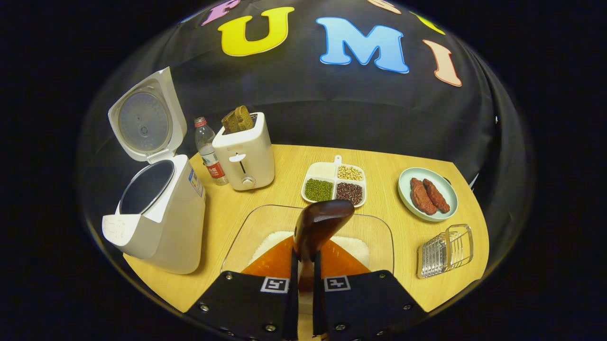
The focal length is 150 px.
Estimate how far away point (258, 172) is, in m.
0.339
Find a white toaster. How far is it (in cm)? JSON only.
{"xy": [243, 147], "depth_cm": 28.6}
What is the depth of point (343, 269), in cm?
7.9
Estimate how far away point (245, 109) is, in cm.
34.7
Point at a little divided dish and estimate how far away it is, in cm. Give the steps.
Position in the image: (323, 171)
Edge pixels: (305, 176), (365, 183)
Size in the image = √((365 - 305)² + (183 - 176)²) = 60 px
Physical size ≈ 15.7 cm
Depth = focal length · physical size / size in the image = 150 · 15.7 / 60 = 39.2 cm
